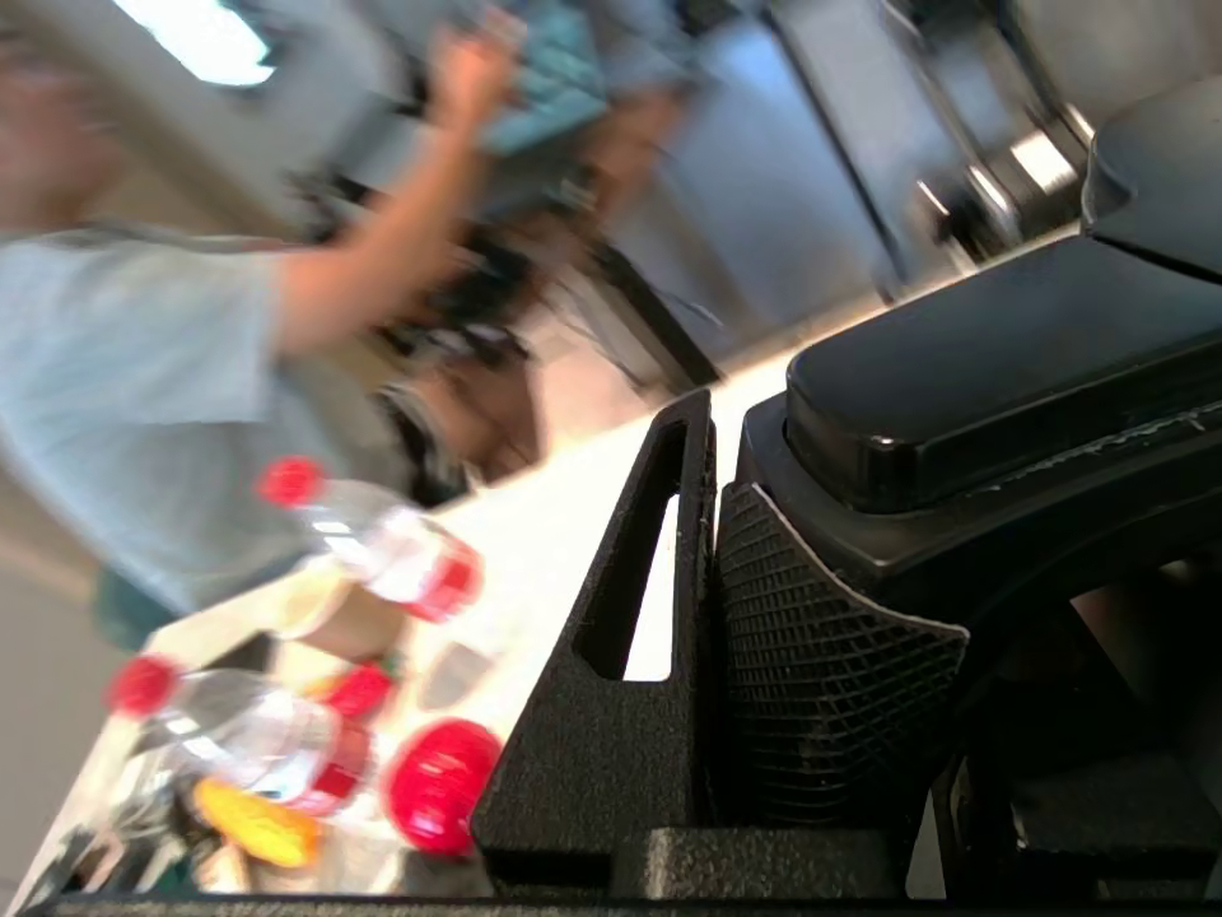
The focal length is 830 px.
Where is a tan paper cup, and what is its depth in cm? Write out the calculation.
Position in the image: (337, 619)
Endpoints: (285, 594), (399, 633)
Apparent size = sqrt((399 - 285)^2 + (633 - 594)^2) = 120 px
Physical size ≈ 9.7 cm
Depth = focal length * physical size / apparent size = 830 * 9.7 / 120 = 67.1 cm
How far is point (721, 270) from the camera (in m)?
1.980
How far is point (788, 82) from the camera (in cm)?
162.2
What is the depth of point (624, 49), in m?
1.401
